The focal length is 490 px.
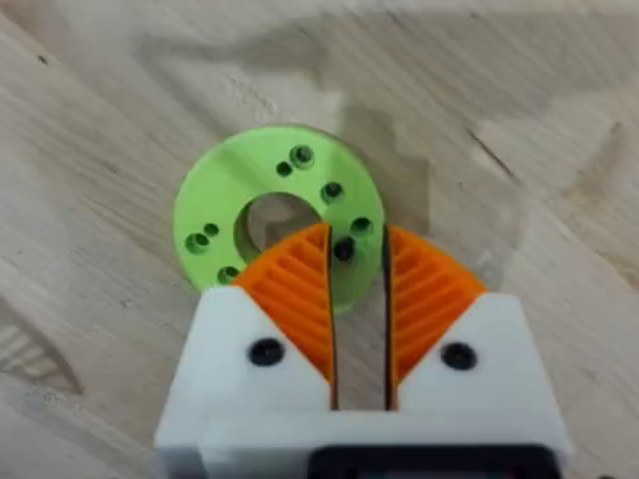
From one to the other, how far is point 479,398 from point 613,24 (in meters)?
0.18

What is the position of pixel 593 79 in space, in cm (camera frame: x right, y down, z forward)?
(12.1, -7.1, 20.5)

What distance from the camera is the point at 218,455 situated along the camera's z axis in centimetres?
10.3

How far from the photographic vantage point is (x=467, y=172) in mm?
218

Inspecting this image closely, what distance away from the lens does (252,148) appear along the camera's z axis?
201mm

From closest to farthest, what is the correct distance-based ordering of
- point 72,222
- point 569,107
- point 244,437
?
point 244,437, point 569,107, point 72,222

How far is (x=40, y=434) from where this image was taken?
0.26m

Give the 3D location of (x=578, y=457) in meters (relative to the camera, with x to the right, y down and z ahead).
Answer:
(0.138, 0.117, 0.252)

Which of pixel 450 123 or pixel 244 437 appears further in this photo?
pixel 450 123

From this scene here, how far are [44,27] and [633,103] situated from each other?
0.838 ft

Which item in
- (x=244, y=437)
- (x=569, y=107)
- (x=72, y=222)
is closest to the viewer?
(x=244, y=437)

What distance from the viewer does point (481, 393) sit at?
115mm

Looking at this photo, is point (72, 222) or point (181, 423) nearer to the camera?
point (181, 423)

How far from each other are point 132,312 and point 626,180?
24.1 cm

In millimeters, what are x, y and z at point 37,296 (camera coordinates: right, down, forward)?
(-133, 27, 242)

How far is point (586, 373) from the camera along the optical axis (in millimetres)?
241

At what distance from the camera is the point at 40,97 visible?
8.59 inches

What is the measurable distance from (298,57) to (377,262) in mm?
94

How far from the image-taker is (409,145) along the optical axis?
0.22 meters

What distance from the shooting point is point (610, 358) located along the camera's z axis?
0.24 m

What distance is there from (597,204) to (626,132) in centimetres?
3.4

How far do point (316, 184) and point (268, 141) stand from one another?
0.03 m

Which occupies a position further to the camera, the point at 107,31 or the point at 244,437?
the point at 107,31
